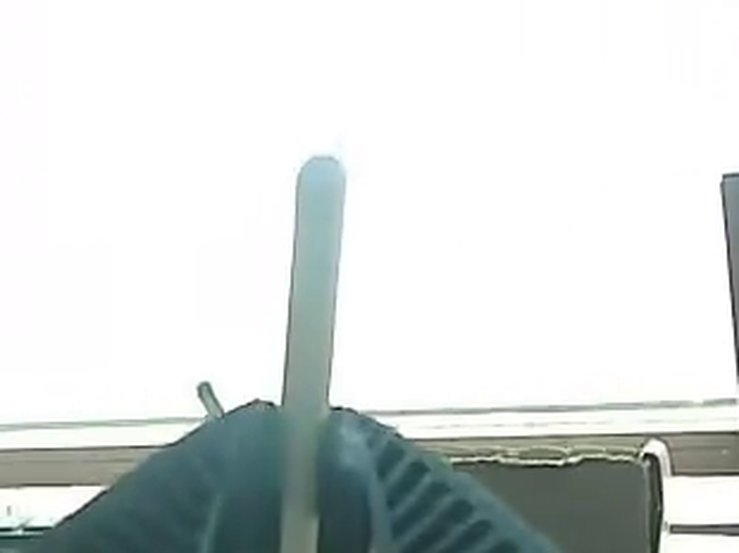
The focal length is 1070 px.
Distance of point <253, 327> from the lens?
~87.4cm
Looking at this photo, what's the depth of point <58, 296>?
~91.0cm
What distance separates point <682, 201> from the camera?
~79.0cm
Depth reading at point <473, 225>?
~82.6cm
I'd like the distance from the camera to point <175, 120>.
~86.7cm
